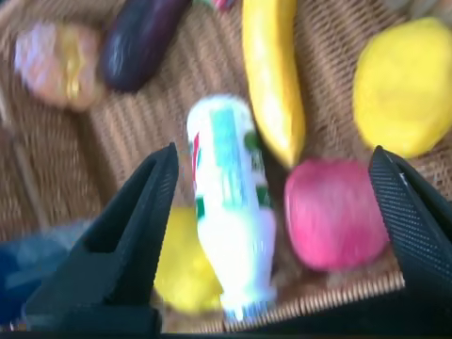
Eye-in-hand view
How far does the camera sit from the white bottle (mm)? Somewhere near 187 mm.
Please estimate how far the apple at x=333, y=212 lies from the white bottle at x=233, y=197. In mm, please. approx 60 mm
Before I pick it up, is the white bottle wider than 30 mm? Return a boolean. true
Depth to the apple, please. In mm, please. Maybe 171 mm.
